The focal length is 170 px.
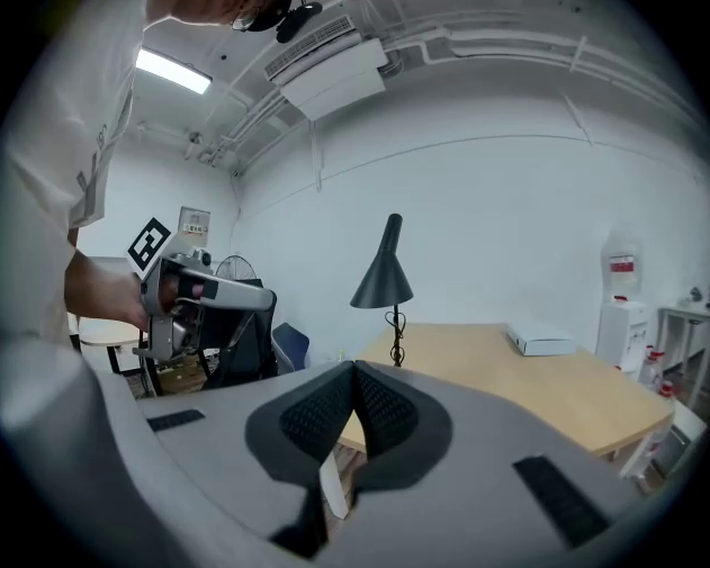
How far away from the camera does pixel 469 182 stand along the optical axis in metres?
0.95

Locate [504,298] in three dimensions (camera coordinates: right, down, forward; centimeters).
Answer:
(98.2, 10.4, 89.6)

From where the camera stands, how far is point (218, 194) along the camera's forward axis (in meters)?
2.09

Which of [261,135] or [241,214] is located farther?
[241,214]

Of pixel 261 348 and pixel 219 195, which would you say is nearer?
pixel 261 348

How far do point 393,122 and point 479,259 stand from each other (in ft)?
4.72

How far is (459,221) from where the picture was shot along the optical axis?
1.01 metres

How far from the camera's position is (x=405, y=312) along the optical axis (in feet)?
4.03

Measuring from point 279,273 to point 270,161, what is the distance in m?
1.73

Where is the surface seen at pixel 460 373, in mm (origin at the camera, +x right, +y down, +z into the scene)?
(352, 304, 476)

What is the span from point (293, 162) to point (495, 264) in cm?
237.2

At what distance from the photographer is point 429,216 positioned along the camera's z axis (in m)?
1.11

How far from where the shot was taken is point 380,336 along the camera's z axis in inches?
37.21

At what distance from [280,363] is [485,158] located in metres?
1.91

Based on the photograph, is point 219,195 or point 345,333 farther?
point 219,195

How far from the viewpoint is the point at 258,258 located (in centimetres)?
212.9

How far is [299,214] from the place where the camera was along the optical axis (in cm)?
171.9

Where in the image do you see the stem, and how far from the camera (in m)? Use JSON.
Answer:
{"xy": [395, 319], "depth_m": 0.468}
